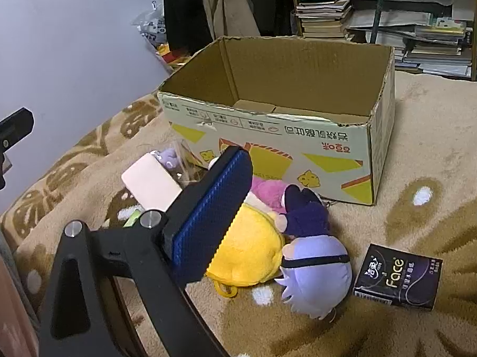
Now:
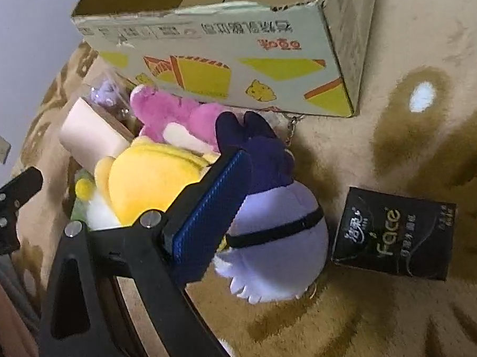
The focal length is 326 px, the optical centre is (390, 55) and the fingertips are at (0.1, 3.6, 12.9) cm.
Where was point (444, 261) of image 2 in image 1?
[432, 295]
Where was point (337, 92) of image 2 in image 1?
[366, 185]
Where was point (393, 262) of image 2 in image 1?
[397, 292]
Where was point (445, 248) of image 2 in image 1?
[433, 286]
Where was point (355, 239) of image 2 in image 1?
[372, 276]
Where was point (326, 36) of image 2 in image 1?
[368, 146]
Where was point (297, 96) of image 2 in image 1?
[336, 185]
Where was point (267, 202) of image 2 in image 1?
[317, 242]
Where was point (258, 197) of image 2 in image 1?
[311, 239]
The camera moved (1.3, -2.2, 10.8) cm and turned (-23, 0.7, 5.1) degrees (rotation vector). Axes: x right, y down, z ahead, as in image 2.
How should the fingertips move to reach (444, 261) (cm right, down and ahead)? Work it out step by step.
Match in image 1: (432, 295)
Lens distortion: too large to triangulate
Depth: about 14.8 cm
Right of the camera: about 2.9 cm
Down from the camera: about 11.2 cm
Offset = (right, down, depth) - fingertips = (2.9, 11.2, 14.8) - (0.1, 3.6, 12.9) = (2.8, 7.6, 1.9) cm
Would the fingertips close on that exact spot? no
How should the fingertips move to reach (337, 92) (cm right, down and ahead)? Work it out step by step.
Match in image 1: (366, 185)
Lens distortion: too large to triangulate
Depth: about 20.4 cm
Right of the camera = (x - centre x) * depth / focal length = (337 - 390) * 20.4 / 326 = -3.3 cm
Down from the camera = (y - centre y) * depth / focal length = (92 - 55) * 20.4 / 326 = 2.3 cm
Offset = (right, down, depth) - fingertips = (-3.3, 2.3, 20.4) - (0.1, 3.6, 12.9) = (-3.4, -1.3, 7.5) cm
Would the fingertips close on that exact spot? no
